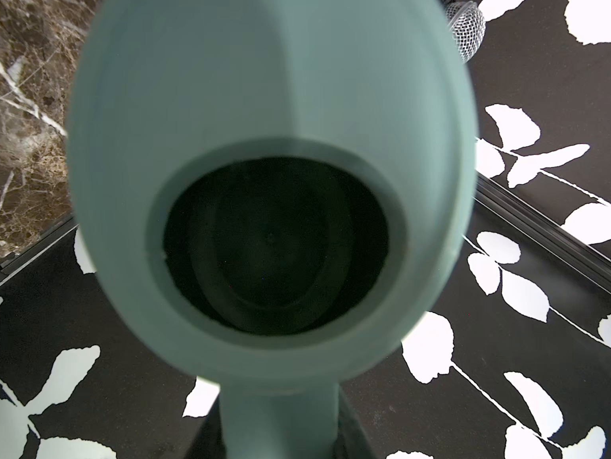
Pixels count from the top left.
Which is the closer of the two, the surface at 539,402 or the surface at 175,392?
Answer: surface at 175,392
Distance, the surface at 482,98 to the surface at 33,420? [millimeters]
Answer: 773
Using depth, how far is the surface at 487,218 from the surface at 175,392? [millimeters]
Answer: 609
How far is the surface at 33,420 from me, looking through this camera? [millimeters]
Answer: 273
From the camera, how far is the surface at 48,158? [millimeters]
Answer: 243
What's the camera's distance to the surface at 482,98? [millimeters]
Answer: 493
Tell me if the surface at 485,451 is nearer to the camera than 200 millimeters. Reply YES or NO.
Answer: NO
